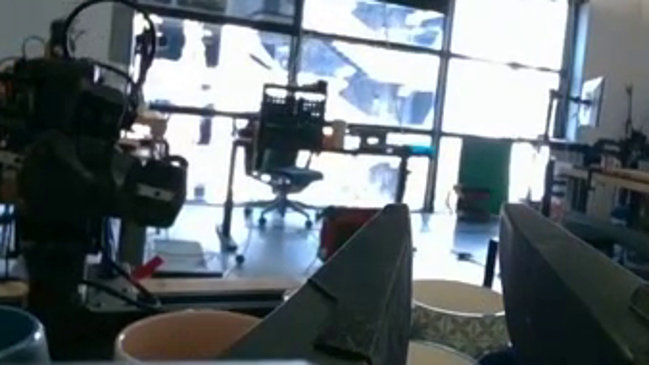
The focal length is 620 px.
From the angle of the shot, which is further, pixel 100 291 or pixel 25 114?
pixel 100 291

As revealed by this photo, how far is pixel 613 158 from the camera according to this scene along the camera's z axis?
3.836m

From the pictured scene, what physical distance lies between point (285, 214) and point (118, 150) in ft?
12.213

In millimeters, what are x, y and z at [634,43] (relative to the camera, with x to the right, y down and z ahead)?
(2538, -1136, 4759)

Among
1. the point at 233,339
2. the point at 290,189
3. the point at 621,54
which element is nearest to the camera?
the point at 233,339

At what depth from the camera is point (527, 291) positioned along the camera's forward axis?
0.085 m

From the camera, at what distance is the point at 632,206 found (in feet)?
10.817

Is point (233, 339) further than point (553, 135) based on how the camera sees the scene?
No

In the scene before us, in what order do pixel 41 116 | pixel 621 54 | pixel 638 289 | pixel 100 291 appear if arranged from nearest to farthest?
1. pixel 638 289
2. pixel 41 116
3. pixel 100 291
4. pixel 621 54

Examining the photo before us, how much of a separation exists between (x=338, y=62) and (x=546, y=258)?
192.99 inches

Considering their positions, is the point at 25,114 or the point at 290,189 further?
the point at 290,189

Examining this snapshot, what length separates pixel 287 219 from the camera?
4.262 metres

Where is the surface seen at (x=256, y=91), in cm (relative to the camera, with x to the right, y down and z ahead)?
(-48.8, -68.2, 470.5)

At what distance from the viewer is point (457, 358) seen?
32.8 cm

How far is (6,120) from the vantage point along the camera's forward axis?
0.551 m

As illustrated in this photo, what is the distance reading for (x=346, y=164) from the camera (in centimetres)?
453.0

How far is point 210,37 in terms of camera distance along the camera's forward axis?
4.631 meters

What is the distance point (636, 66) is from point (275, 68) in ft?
9.525

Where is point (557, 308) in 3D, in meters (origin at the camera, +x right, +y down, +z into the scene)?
(0.028, 0.015, 0.074)

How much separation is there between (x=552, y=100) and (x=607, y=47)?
0.627m

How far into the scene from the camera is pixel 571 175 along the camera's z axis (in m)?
3.895

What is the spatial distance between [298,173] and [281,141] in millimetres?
245

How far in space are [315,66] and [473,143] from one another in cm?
135.7
